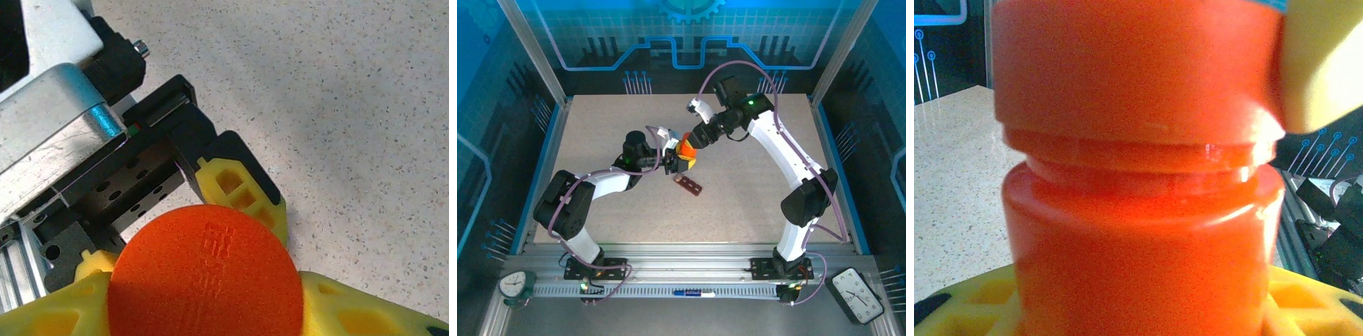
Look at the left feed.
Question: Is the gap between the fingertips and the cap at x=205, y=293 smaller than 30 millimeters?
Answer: yes

